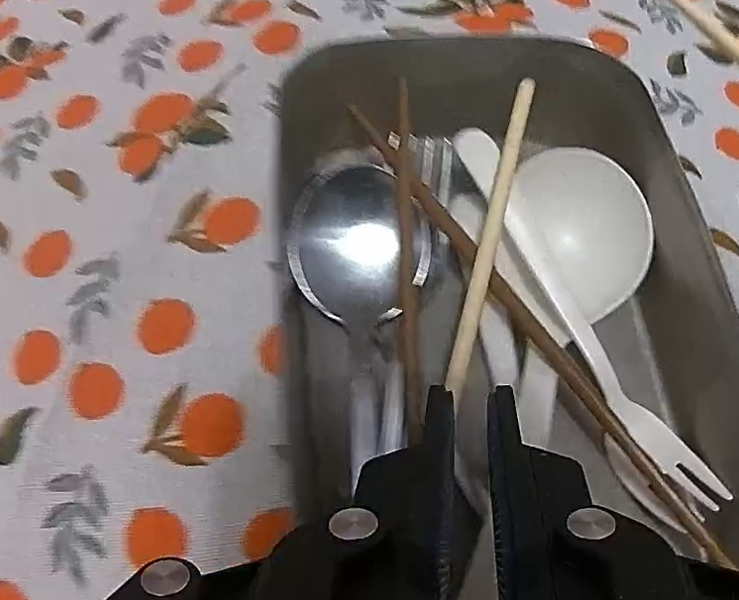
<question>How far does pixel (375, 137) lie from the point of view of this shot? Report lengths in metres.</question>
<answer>Roughly 0.210 m</answer>
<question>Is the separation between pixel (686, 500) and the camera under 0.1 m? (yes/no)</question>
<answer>No</answer>
